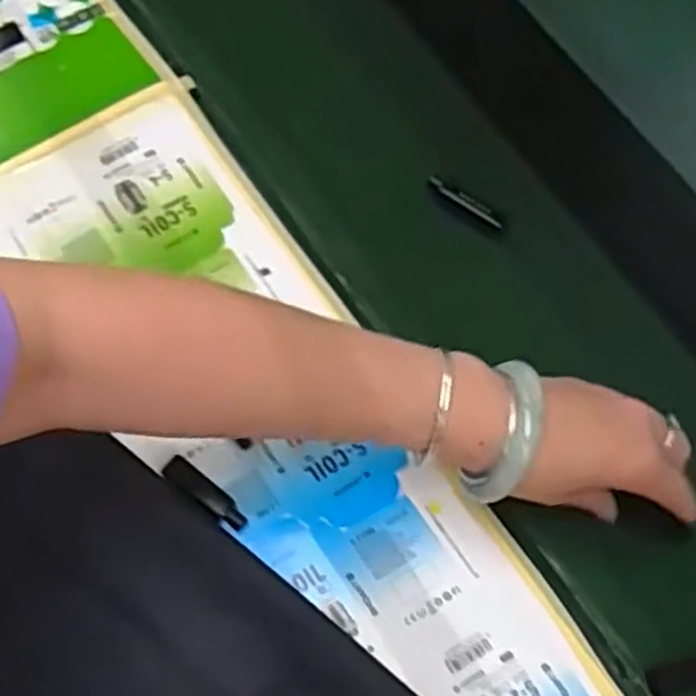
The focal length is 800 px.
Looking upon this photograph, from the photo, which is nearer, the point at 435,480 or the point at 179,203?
the point at 435,480

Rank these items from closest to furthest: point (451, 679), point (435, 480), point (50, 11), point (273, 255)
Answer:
point (451, 679) < point (435, 480) < point (273, 255) < point (50, 11)

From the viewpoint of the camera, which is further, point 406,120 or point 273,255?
point 406,120

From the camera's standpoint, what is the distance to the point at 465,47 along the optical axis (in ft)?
2.051

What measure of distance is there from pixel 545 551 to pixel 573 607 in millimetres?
35

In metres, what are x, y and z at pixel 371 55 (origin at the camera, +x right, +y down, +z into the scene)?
(0.012, -0.197, 0.626)

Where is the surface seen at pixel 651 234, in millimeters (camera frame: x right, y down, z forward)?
(198, -68, 589)

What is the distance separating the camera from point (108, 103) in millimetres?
564

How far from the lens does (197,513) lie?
429mm

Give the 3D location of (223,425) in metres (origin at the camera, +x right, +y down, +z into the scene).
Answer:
(-0.058, 0.037, 0.362)

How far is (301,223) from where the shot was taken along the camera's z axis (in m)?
0.561

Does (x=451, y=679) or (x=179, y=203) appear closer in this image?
(x=451, y=679)

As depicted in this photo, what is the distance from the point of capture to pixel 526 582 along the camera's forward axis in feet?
1.430

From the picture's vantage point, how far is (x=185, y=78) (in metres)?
0.578

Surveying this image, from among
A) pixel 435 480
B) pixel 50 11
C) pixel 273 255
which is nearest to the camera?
pixel 435 480

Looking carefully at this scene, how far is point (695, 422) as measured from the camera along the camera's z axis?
21.39 inches

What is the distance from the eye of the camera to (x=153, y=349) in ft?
1.089

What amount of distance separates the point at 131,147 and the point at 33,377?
10.44 inches

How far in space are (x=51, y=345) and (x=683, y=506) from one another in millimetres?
326

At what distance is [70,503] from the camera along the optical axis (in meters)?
0.422

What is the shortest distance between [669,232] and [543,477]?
0.251 metres

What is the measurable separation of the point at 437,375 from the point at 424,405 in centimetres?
1.7

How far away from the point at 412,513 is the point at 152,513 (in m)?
0.147
